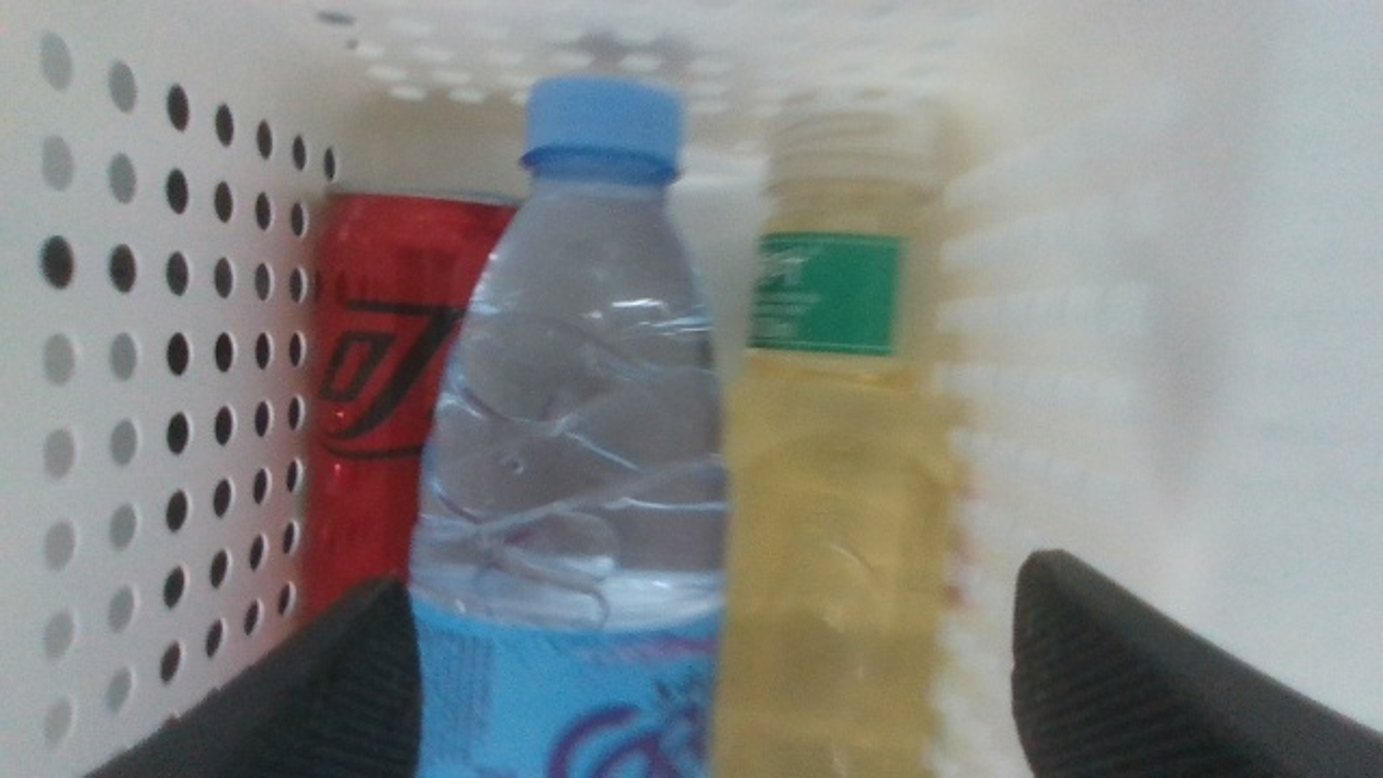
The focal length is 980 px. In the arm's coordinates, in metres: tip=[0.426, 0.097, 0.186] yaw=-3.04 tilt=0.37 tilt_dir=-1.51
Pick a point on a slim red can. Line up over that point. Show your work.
Slim red can: at (372, 390)
Going straight down, the gripper lands at: (707, 538)
Offset right in the picture ~ -0.082 m
Offset up in the picture ~ 0.034 m
Picture right, in the arm's axes = (cos(yaw), sin(yaw)) = (cos(-3.04), sin(-3.04)) = (-0.995, -0.101)
Picture up, in the arm's axes = (-sin(yaw), cos(yaw)) = (0.101, -0.995)
Move = offset right * picture right + offset up * picture up = -0.082 * (-0.995, -0.101) + 0.034 * (0.101, -0.995) = (0.085, -0.026) m
Target = tip + move = (0.426, 0.097) + (0.085, -0.026) = (0.511, 0.071) m
Length of the move = sqrt(0.085**2 + (-0.026)**2) = 0.089 m
Lined up before moving (within 0.02 m)? 0.089 >= 0.02, so no
